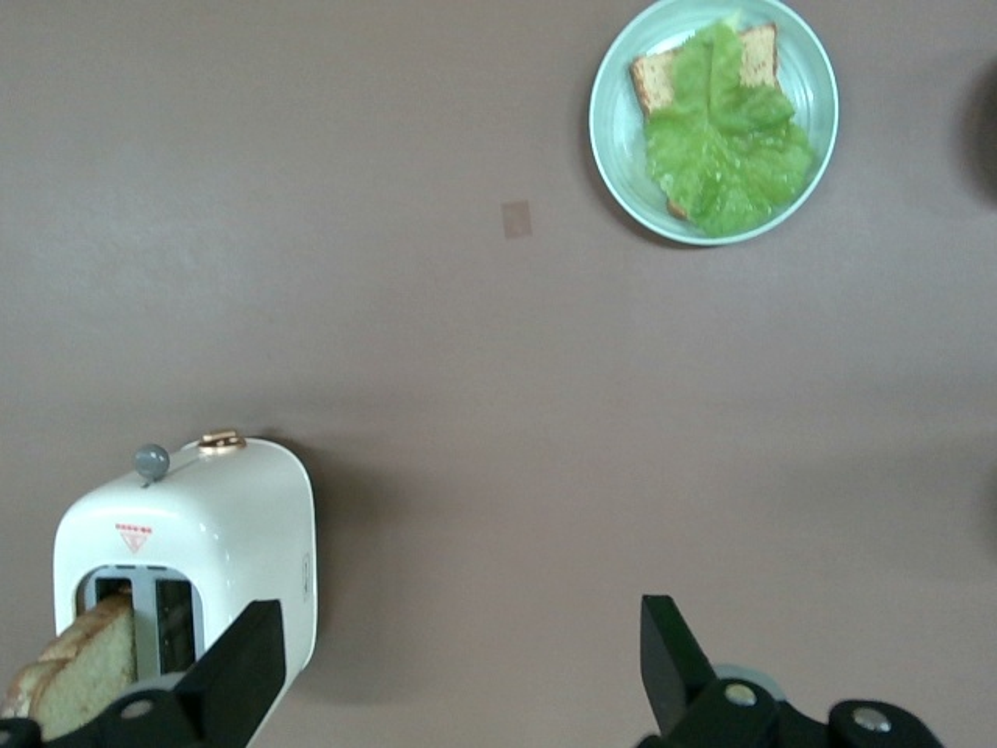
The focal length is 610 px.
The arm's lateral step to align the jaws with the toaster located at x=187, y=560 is 20.3 cm to the left.
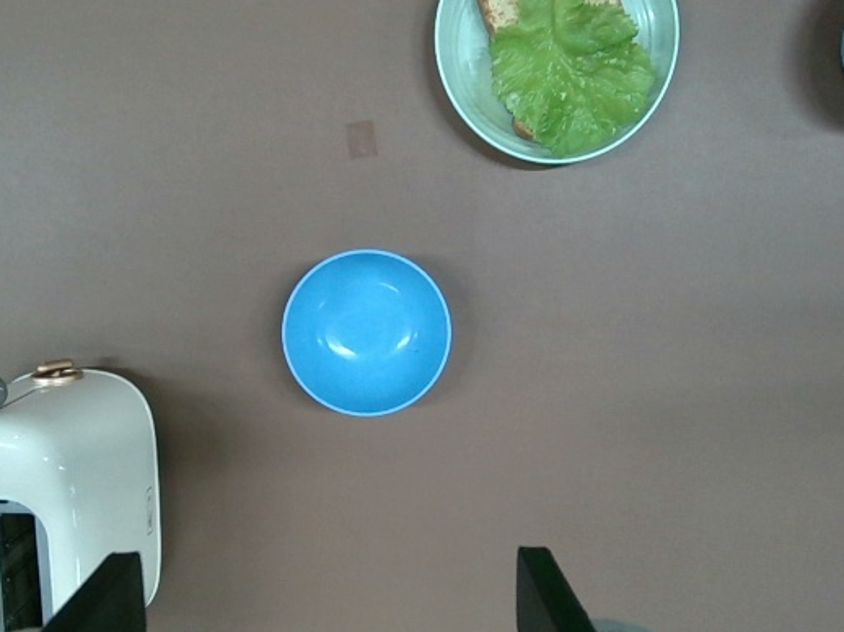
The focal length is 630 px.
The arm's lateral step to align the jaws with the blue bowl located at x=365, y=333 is 0.3 cm to the right.
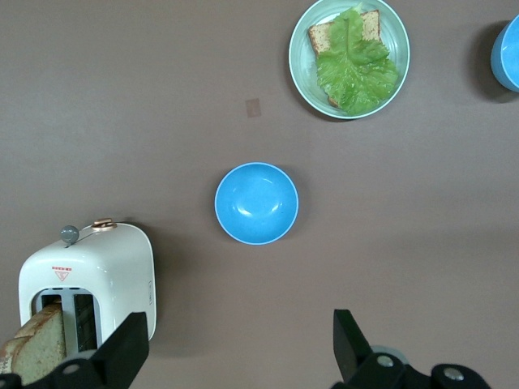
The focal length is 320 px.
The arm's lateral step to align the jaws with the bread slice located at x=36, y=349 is 26.5 cm to the left.
